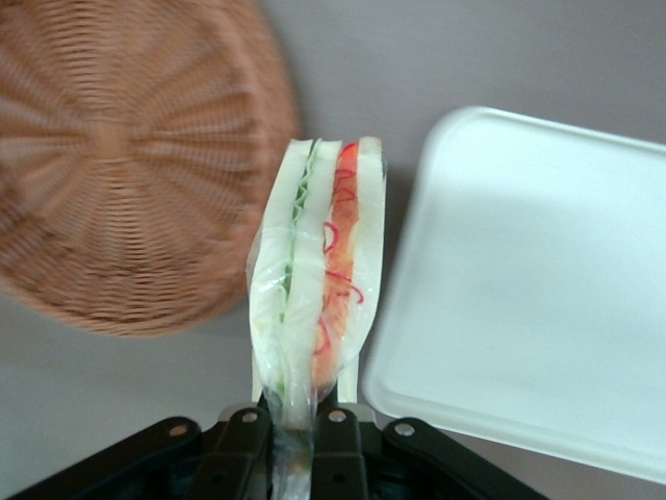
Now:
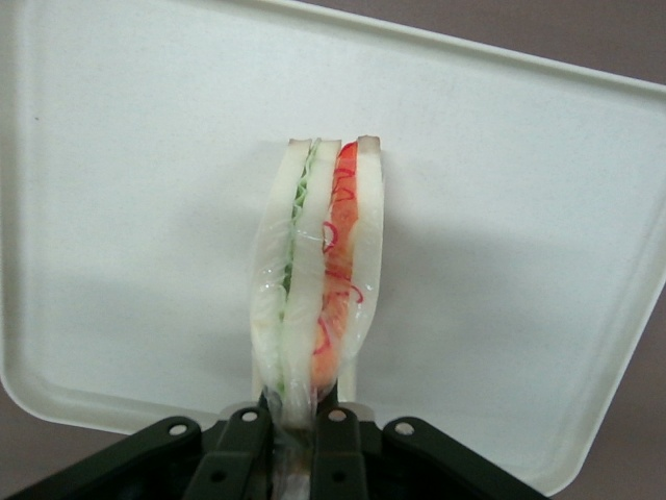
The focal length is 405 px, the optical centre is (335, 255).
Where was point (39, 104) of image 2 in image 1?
[435, 201]
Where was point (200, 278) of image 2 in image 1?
[522, 323]
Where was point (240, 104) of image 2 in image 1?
[589, 206]
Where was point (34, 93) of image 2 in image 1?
[434, 194]
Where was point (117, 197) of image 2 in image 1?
[474, 265]
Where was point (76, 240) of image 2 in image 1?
[435, 292]
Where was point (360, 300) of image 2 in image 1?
moved
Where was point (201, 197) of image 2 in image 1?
[539, 268]
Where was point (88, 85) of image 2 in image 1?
[475, 190]
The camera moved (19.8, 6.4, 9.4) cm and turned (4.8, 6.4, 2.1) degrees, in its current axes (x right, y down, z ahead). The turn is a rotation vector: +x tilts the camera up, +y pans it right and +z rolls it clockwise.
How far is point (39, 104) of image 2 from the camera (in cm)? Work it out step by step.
Same point in image 1: (435, 201)
Lens distortion: small
Corrected for the turn = (435, 201) rotated by (-4.8, -6.4, -2.1) degrees = (386, 233)
Parallax in x = 386 - 39 = 347 px
Pixels from centre = 386 - 335 = 51 px
Depth = (focal length * move right - pixels from centre * move ahead) / parallax = (405 * 19.8 - 51 * 9.4) / 347 = (8019 - 479.4) / 347 = 7539.6 / 347 = 21.7 cm
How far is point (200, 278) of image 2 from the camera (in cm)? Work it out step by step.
Same point in image 1: (522, 323)
Lens distortion: small
Corrected for the turn = (522, 323) rotated by (-4.8, -6.4, -2.1) degrees = (475, 349)
Parallax in x = 475 - 200 = 275 px
Pixels from centre = 475 - 335 = 140 px
Depth = (focal length * move right - pixels from centre * move ahead) / parallax = (405 * 19.8 - 140 * 9.4) / 275 = (8019 - 1316) / 275 = 6703 / 275 = 24.4 cm
